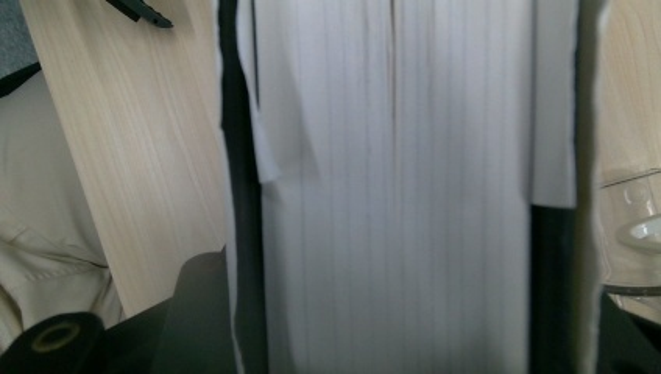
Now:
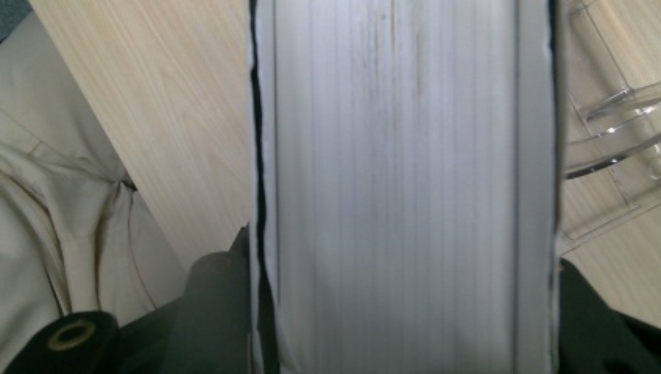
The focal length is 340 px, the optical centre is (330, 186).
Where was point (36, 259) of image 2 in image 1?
out of view
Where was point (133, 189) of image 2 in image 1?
hidden
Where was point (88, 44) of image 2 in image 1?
[108, 172]
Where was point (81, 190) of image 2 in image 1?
[66, 290]
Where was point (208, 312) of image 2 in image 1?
on the gripper
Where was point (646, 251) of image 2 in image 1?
out of view
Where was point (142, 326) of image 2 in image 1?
on the gripper
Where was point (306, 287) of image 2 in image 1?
out of view
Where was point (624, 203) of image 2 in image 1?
out of view
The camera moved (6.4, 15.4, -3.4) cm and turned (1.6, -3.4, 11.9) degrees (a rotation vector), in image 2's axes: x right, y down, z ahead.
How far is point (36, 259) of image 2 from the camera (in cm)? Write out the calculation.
Match in image 1: out of view, so can't triangulate
Depth by eye ≈ 30.8 cm
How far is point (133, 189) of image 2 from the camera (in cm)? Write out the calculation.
Match in image 1: hidden, so can't triangulate
Depth by eye ≈ 43.0 cm
